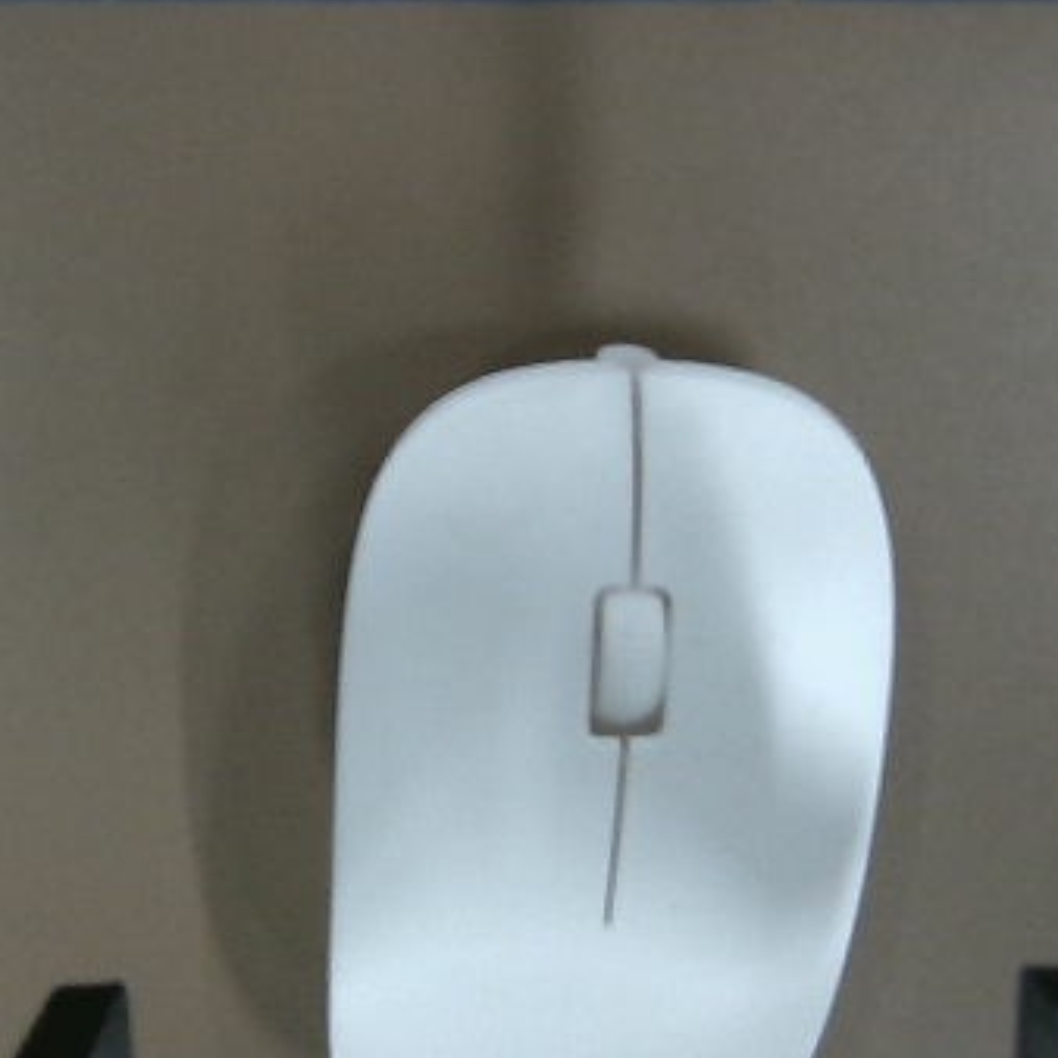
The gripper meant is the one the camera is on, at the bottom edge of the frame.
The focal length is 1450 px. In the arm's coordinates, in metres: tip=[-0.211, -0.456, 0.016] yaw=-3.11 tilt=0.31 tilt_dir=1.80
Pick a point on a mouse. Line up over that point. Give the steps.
Mouse: pixel (621, 615)
Spot straight below the gripper: (564, 999)
Error right in the image ~ 0.005 m
Error up in the image ~ 0.049 m
Image right, in the arm's axes = (cos(yaw), sin(yaw)) = (cos(-3.11), sin(-3.11)) = (-1.000, -0.032)
Image up, in the arm's axes = (-sin(yaw), cos(yaw)) = (0.032, -1.000)
Move = error right * image right + error up * image up = 0.005 * (-1.000, -0.032) + 0.049 * (0.032, -1.000) = (-0.003, -0.049) m
New position = tip + move = (-0.211, -0.456) + (-0.003, -0.049) = (-0.214, -0.505) m
Length of the move = sqrt((-0.003)**2 + (-0.049)**2) = 0.049 m
Already lined up (within 0.02 m)? 0.049 >= 0.02, so no
